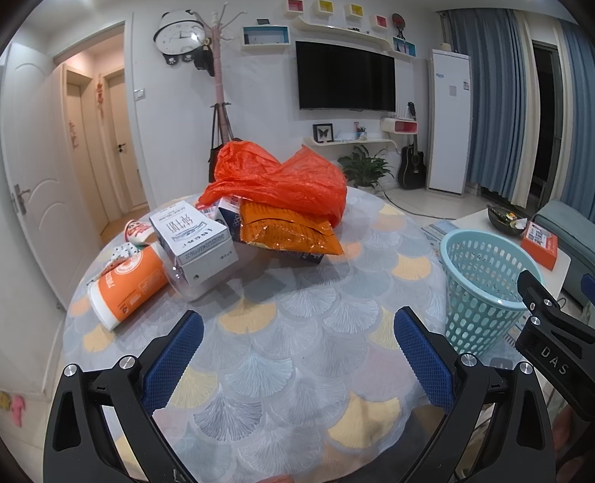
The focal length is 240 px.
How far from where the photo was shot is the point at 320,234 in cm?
24.3

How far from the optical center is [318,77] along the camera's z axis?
62.32 inches

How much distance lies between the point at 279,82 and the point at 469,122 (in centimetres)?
196.3

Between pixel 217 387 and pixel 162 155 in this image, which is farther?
pixel 162 155

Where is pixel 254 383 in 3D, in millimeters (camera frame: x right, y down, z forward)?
(-33, 108, 155)

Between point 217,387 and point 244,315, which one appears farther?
point 244,315

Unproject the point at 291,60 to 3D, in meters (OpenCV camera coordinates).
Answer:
(-0.055, -1.451, 1.484)

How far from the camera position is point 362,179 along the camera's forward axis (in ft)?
6.543

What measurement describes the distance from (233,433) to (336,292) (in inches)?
6.41

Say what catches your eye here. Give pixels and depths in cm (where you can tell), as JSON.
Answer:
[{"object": "shiny orange snack packet", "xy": [288, 233], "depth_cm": 21.6}, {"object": "pale turquoise basket", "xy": [481, 286]}, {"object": "round table", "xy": [300, 367], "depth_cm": 16.4}, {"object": "orange paper cup", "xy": [127, 291], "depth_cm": 20.0}, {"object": "white carton", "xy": [191, 236], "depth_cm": 19.5}, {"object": "crumpled orange plastic bag", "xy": [284, 178], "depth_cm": 26.2}]

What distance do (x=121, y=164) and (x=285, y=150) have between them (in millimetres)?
2413

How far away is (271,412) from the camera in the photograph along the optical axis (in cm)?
13.4

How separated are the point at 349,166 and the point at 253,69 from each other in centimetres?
117.8

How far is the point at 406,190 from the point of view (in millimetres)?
2405

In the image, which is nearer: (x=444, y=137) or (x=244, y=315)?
(x=244, y=315)

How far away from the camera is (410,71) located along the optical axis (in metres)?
1.862

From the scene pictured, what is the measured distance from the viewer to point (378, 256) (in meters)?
0.273

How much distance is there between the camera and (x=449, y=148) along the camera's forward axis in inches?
80.00
